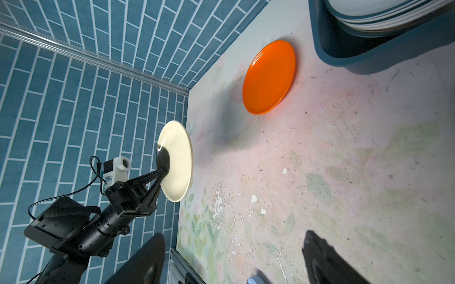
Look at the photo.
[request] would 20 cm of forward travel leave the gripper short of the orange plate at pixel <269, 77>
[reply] yep
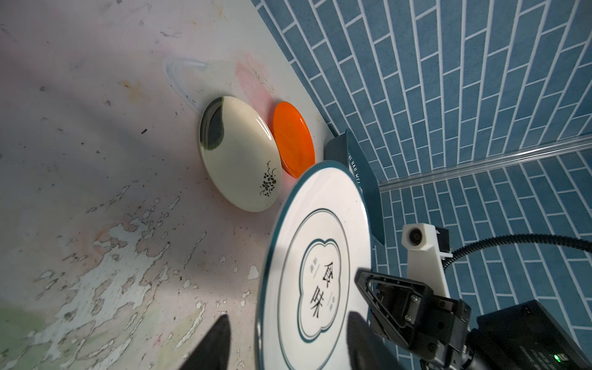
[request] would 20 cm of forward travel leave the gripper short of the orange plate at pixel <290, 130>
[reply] yep
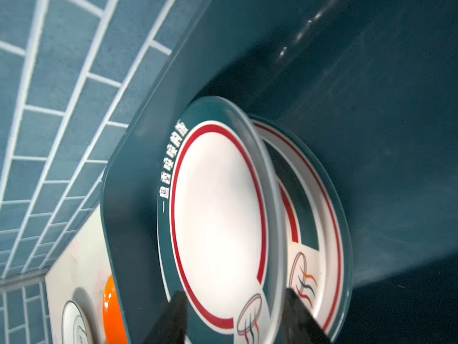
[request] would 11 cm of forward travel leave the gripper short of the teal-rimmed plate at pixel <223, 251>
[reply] nope
